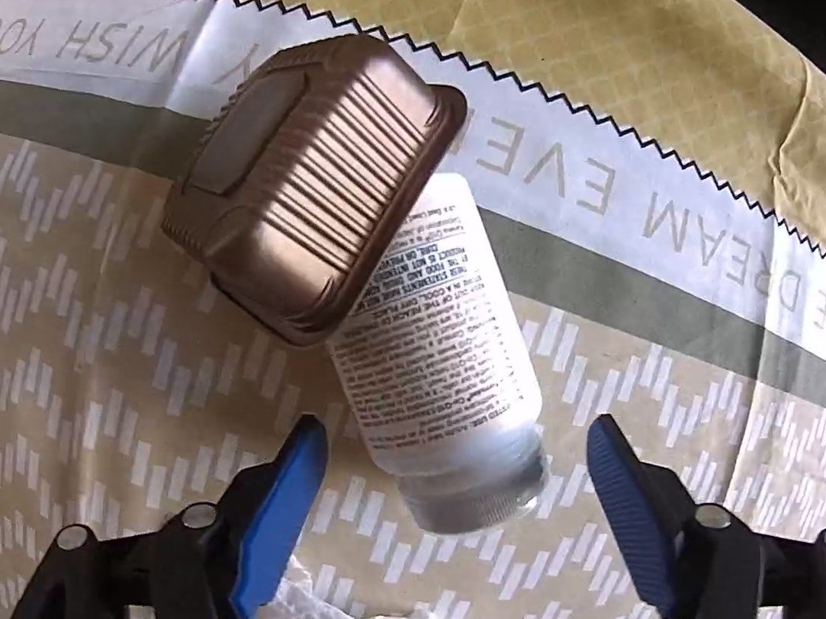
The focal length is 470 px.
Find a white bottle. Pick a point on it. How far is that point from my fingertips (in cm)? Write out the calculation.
Where the fingertips would meet: pixel (455, 430), depth ≈ 13.1 cm
White bottle: pixel (432, 362), depth ≈ 9.8 cm
Ahead = object depth − fingertip depth = 9.8 − 13.1 = -3.3 cm
Right of the fingertips ≈ -0.5 cm
Down from the fingertips ≈ -2.3 cm
Distance = √(ahead² + right² + down²) = √((-3.3)² + (-0.5)² + (-2.3)²) = 4.1 cm
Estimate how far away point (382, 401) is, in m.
0.10
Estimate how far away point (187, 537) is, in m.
0.07
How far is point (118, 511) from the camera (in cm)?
11.9
